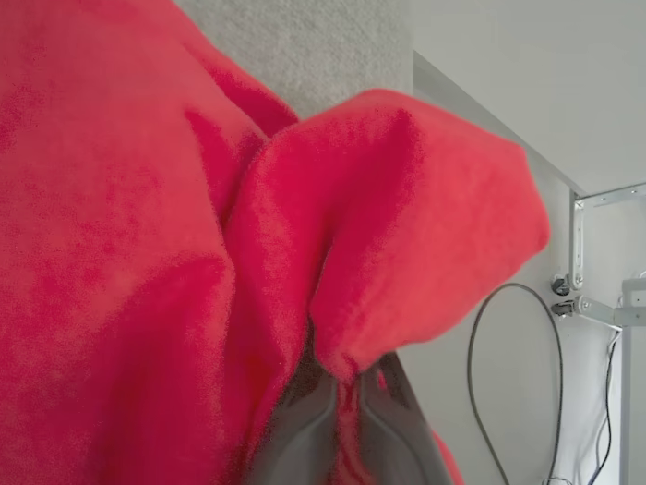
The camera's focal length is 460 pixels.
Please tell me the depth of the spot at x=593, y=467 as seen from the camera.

approximately 957 millimeters

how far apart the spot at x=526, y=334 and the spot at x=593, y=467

approximately 394 millimeters

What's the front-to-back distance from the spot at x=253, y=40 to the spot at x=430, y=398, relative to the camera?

approximately 508 millimeters

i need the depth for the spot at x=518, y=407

approximately 814 millimeters

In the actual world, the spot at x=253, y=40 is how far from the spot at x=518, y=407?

approximately 840 millimeters

